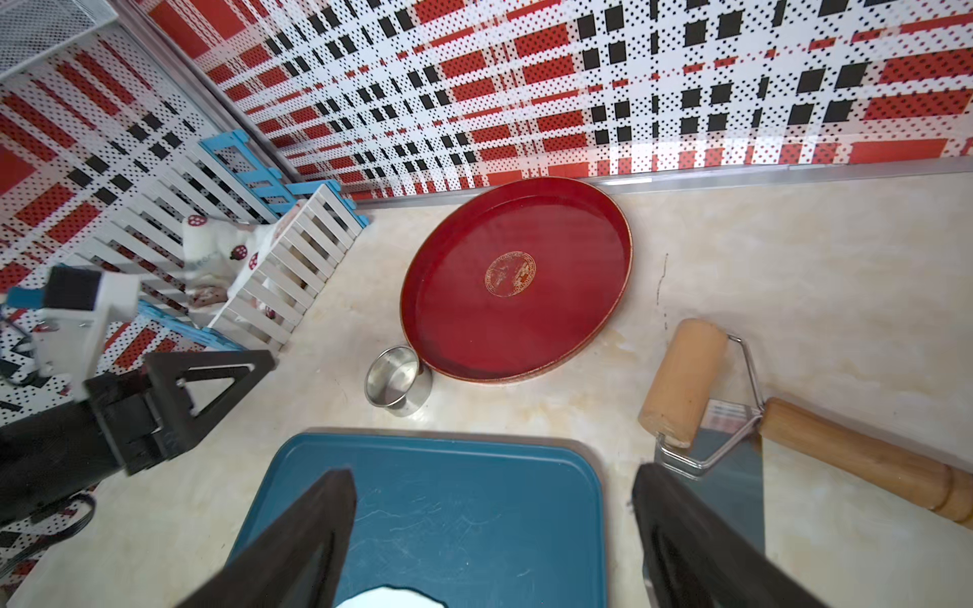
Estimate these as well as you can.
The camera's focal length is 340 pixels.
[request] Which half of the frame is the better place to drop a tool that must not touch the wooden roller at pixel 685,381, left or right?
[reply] left
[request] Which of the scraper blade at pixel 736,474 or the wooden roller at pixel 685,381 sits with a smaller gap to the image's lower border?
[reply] the scraper blade
